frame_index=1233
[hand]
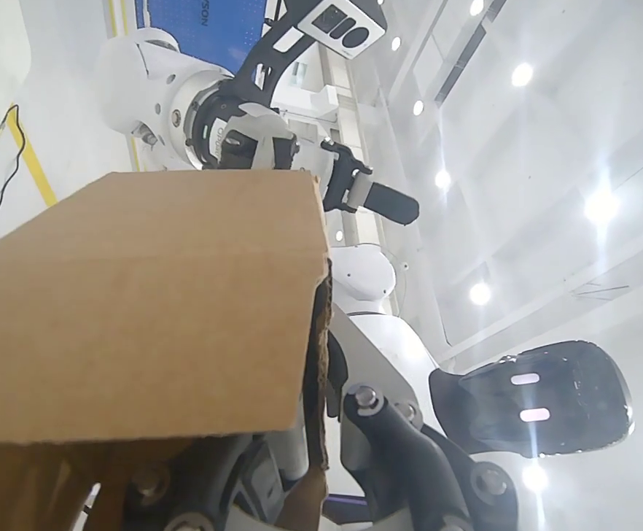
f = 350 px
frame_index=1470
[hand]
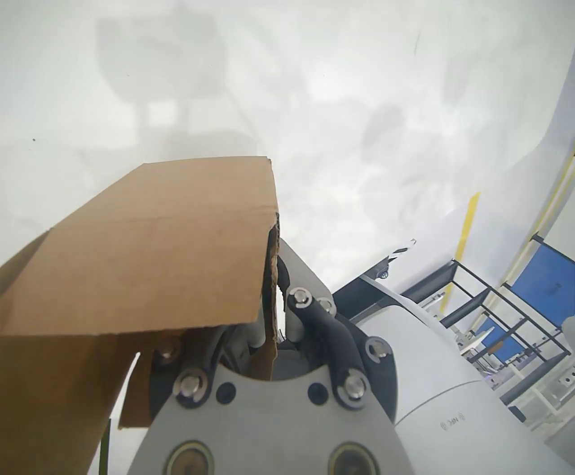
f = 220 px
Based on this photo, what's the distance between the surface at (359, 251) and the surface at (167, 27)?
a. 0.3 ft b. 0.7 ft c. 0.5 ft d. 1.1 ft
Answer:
d.
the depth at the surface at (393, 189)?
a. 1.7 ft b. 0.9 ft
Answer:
b.
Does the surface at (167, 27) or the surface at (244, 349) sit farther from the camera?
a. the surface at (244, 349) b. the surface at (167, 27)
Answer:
b.
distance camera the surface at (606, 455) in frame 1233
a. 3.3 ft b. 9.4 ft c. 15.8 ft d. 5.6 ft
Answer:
b.
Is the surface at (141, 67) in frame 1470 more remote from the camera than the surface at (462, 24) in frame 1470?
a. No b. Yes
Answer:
a.
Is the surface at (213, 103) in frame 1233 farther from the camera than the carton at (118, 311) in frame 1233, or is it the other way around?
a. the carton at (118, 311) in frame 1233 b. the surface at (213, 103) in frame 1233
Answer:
b.
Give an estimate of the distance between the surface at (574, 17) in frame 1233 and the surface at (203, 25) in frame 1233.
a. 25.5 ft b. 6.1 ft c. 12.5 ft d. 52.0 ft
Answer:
c.
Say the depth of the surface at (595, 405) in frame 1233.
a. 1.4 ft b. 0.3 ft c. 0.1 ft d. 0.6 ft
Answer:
a.
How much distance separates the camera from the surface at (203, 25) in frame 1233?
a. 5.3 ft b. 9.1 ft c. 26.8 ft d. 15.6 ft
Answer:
b.
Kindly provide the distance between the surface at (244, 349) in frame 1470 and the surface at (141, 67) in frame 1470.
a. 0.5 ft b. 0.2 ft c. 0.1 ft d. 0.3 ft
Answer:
a.
